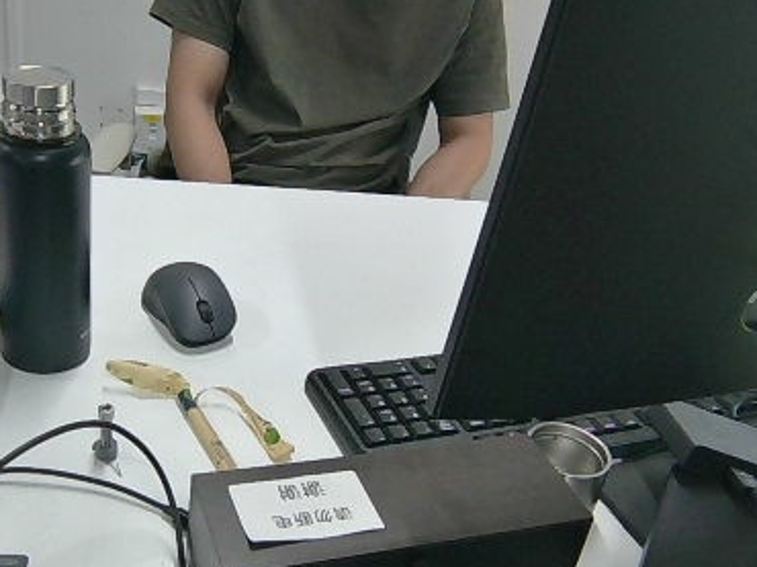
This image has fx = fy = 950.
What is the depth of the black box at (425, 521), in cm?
55.7
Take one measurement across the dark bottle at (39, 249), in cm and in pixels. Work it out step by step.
Actual span ≈ 23.0 cm
Opposite edges: (39, 66), (39, 371)
Span in the image = 371 - 66 = 305 px
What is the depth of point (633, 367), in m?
0.53
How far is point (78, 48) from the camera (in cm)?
218.7
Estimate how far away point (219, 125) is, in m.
1.38
